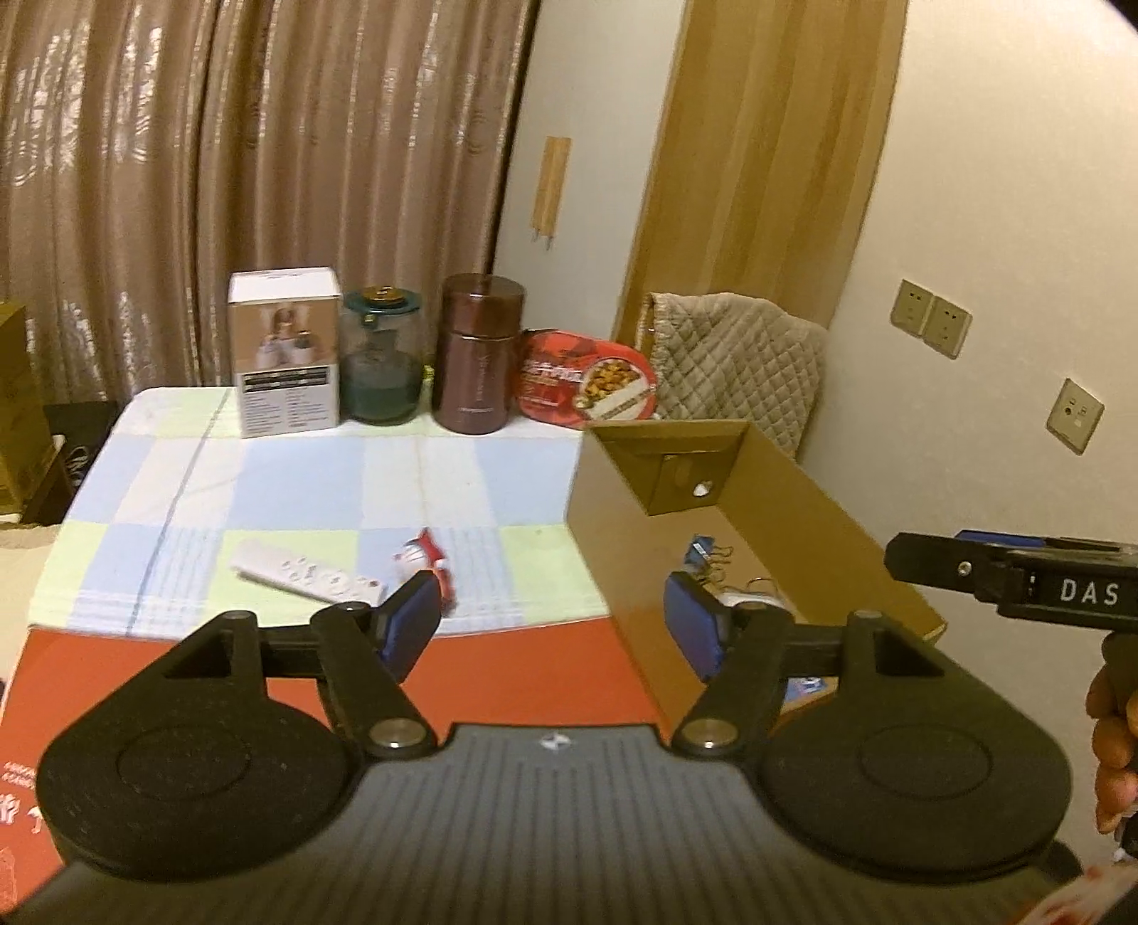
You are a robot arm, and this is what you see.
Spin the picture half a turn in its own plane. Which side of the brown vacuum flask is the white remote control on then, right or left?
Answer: Right
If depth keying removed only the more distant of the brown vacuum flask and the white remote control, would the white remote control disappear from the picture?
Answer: No
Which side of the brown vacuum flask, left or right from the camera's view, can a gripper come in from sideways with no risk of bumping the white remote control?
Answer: Right
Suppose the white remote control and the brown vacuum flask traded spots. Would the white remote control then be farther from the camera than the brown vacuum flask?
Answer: Yes
